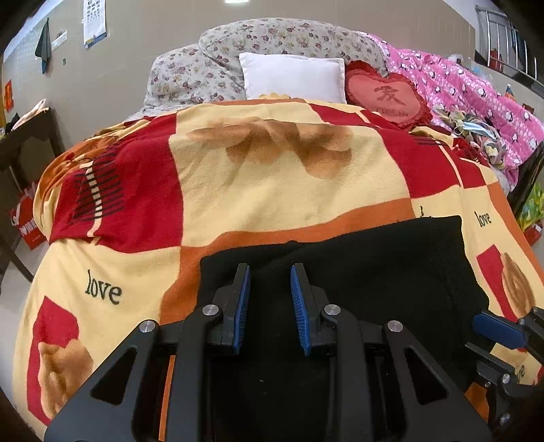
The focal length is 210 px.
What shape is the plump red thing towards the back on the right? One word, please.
Heart
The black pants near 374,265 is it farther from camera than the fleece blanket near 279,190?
No
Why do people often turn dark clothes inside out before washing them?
It helps keep the outer side from fading and wearing in the wash.
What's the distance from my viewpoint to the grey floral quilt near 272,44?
That's 611 mm.
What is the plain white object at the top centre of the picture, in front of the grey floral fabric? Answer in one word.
Pillow
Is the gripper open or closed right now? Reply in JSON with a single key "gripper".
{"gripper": "open"}
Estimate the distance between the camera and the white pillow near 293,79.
Close to 595 mm.
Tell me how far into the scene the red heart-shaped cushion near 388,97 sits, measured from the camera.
I'd estimate 622 mm.
